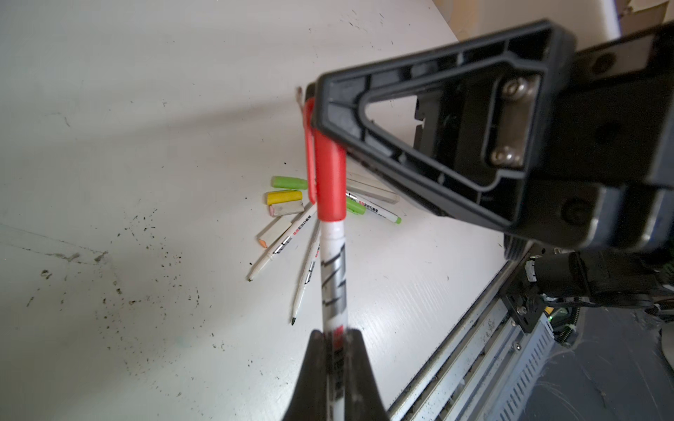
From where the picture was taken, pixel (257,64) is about 32.7 cm away.
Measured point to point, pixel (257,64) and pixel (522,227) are 35.9 cm apart.
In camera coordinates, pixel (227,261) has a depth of 23.7 cm.
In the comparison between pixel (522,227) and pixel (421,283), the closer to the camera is pixel (522,227).
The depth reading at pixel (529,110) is 7.8 cm.
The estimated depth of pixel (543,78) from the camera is 7.7 cm.
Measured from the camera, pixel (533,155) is 8.2 cm away.
